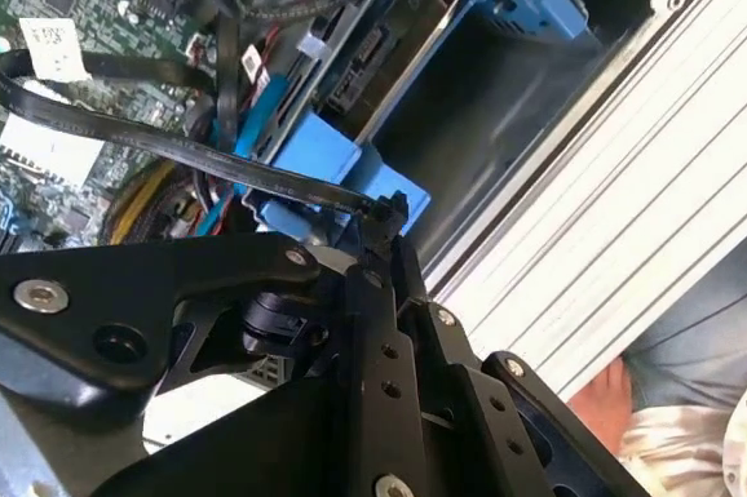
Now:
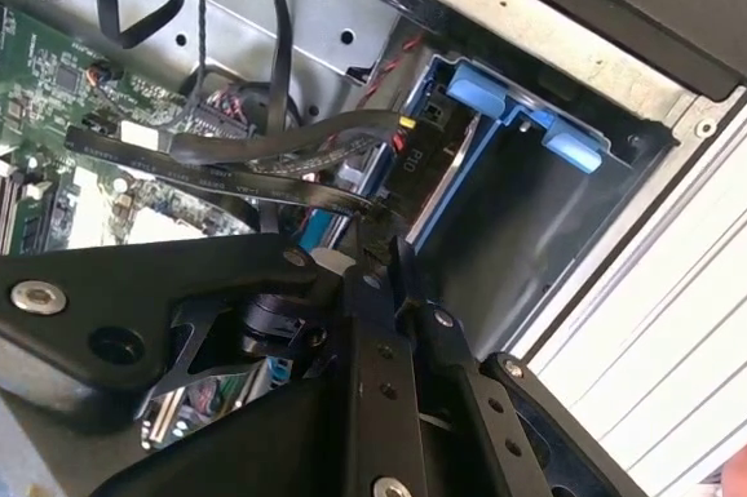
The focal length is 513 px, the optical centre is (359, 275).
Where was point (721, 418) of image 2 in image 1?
[580, 350]
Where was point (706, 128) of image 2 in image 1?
[676, 1]
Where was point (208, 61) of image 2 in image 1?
out of view
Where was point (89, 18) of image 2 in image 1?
out of view
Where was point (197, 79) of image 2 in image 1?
out of view
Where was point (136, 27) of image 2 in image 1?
out of view
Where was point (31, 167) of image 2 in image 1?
out of view
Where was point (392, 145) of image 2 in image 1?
out of view
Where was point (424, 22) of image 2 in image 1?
out of view
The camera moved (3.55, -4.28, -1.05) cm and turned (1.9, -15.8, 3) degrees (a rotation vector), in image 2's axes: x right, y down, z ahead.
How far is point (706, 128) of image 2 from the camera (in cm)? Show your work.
Match in image 1: (676, 1)
Lens distortion: small
With the camera's turn undone = (676, 1) rotated by (-1.9, 15.8, -3) degrees = (888, -66)
Parallax in y = -66 − 128 = -194 px
Pixels from centre = -66 − 275 = -341 px
Depth = (focal length × move down − pixels from centre × move ahead) / parallax = (513 × (-4.28) − (-341) × (-1.05)) / (-194) = (-2195.64 − 358.05) / (-194) = -2553.69 / (-194) = 13.2 cm
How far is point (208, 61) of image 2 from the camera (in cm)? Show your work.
Match in image 1: out of view, so can't triangulate
Depth by eye ≈ 28.6 cm
